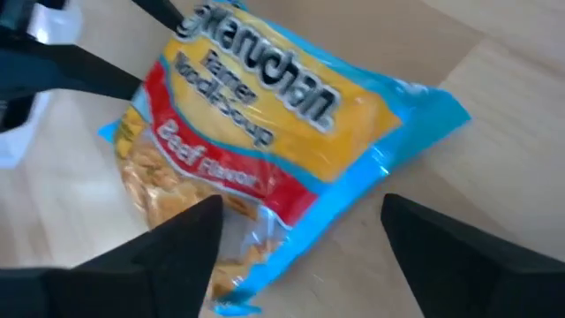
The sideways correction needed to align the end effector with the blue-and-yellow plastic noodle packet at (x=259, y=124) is 1.8 centimeters to the left.
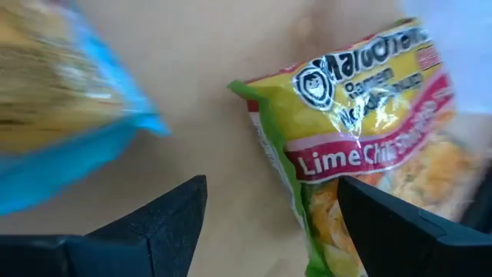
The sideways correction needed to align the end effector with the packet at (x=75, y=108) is 6.1 centimeters to the left.
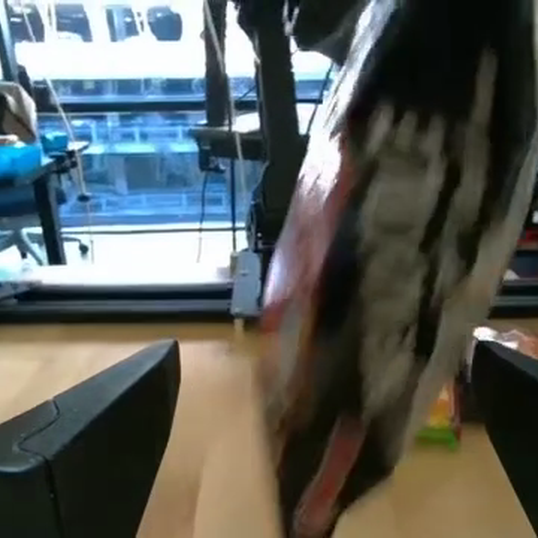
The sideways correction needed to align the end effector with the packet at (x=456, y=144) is 1.9 centimeters to the right.
